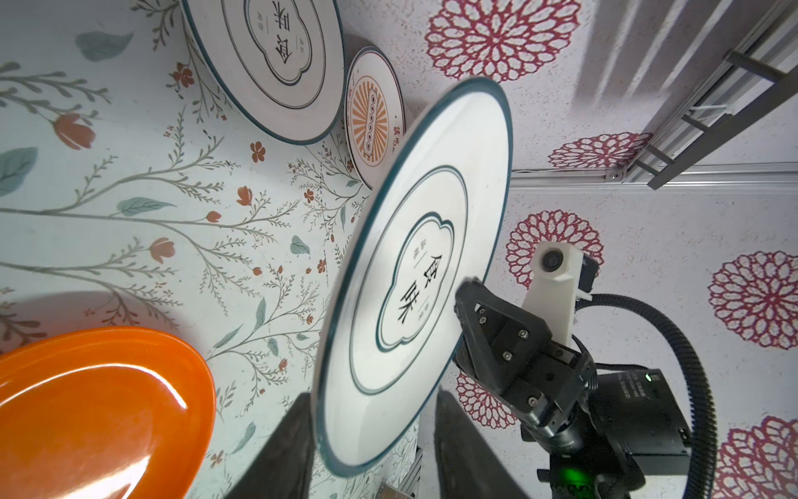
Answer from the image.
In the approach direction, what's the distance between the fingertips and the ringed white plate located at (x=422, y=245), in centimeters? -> 5.9
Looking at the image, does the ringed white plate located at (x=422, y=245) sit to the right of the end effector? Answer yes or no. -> yes
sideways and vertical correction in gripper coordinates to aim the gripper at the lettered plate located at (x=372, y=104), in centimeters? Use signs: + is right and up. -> (0.2, 8.0)
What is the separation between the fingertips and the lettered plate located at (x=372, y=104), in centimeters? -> 38.9
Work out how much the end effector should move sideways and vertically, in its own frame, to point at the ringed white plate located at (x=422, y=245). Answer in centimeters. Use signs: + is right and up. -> (2.4, 2.8)
